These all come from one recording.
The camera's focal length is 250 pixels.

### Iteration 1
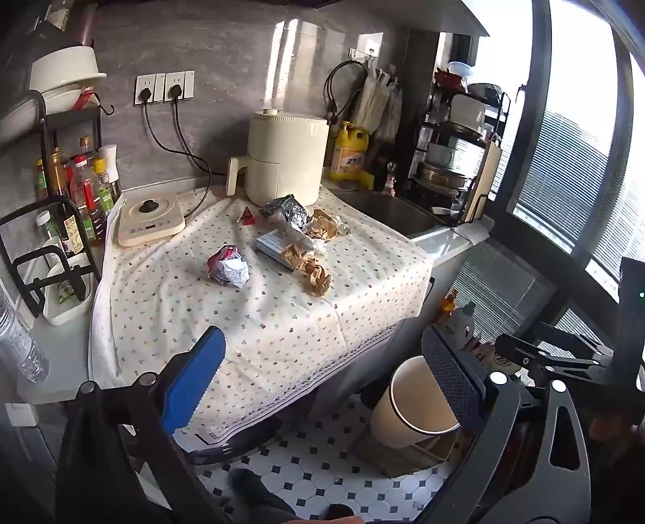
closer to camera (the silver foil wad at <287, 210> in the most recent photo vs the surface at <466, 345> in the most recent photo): the silver foil wad at <287, 210> in the most recent photo

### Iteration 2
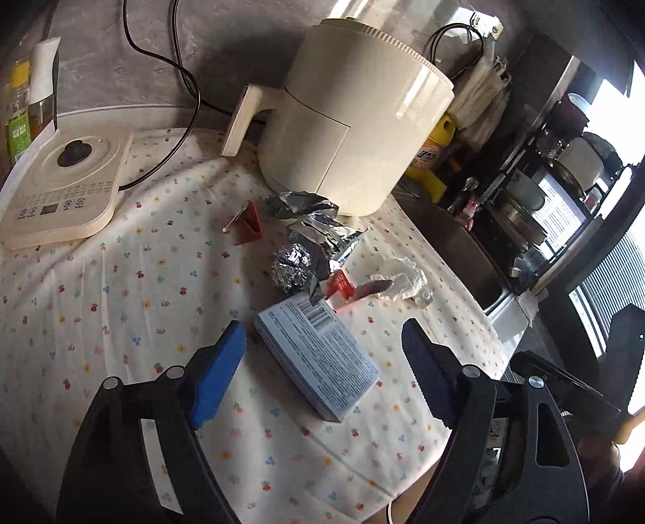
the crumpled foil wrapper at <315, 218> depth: 0.261 meters
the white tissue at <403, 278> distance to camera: 0.290 meters
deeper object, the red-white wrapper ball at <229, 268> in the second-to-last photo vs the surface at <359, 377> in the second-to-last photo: the surface at <359, 377> in the second-to-last photo
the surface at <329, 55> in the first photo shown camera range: 0.672 meters
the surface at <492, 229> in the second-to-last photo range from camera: 0.862 meters
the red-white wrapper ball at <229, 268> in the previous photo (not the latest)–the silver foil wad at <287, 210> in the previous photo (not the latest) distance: 0.225 meters
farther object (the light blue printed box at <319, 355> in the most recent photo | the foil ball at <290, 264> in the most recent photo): the foil ball
